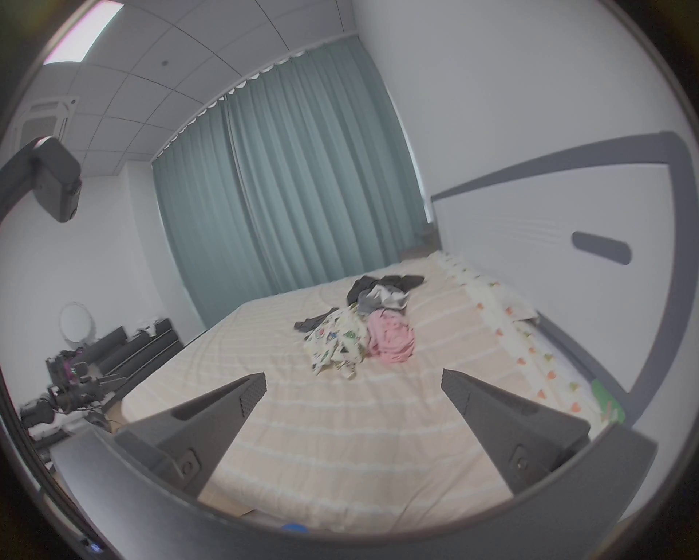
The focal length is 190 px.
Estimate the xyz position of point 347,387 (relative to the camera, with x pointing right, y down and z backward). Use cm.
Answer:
(-0.5, 29.1, -46.9)

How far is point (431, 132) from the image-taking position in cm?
88.6

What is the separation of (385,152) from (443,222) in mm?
866

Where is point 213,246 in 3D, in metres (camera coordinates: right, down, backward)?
(-1.666, -0.416, -2.000)

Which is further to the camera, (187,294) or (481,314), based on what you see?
(187,294)

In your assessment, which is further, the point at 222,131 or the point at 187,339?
the point at 187,339

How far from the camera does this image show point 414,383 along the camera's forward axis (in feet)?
1.347

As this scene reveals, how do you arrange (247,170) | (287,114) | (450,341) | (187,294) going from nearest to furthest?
(450,341)
(287,114)
(247,170)
(187,294)

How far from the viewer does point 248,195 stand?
5.711ft

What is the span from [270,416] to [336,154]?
1.884 m

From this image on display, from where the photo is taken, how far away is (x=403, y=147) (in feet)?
4.722

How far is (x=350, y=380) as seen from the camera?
1.618ft

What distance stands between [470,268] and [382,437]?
719mm

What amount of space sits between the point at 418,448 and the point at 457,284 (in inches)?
20.23

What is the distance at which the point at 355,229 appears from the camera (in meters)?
1.725

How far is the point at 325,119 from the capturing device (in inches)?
56.10

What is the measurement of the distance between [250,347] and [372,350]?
2.216 feet

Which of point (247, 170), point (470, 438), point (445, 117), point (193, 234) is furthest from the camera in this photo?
point (193, 234)

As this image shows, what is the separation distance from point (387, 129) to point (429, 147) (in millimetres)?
646

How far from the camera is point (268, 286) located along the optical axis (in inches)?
80.03

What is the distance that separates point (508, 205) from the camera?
0.475 metres

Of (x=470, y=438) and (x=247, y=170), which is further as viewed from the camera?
(x=247, y=170)

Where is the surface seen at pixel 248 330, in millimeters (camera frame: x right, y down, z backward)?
(-634, 319, -1082)
